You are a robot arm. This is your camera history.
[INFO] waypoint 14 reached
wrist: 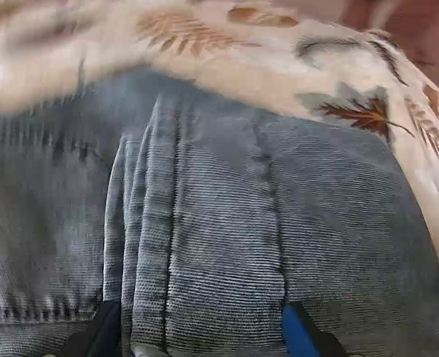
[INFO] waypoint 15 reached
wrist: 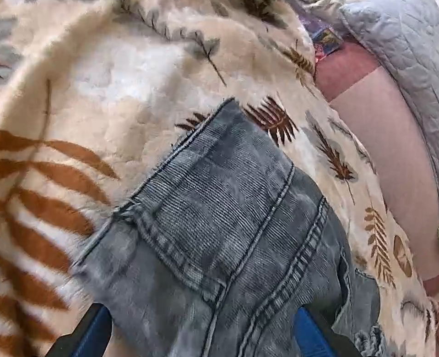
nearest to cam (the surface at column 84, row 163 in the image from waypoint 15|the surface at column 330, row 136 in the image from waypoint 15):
The surface at column 84, row 163 in the image from waypoint 15
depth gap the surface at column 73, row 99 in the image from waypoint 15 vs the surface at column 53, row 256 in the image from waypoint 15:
4 centimetres
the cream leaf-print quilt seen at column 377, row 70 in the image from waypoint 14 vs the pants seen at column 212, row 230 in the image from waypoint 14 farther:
The cream leaf-print quilt
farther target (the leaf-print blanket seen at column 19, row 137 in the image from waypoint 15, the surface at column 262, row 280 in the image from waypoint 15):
The surface at column 262, row 280 in the image from waypoint 15
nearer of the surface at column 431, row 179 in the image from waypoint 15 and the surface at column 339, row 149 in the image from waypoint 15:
The surface at column 339, row 149 in the image from waypoint 15
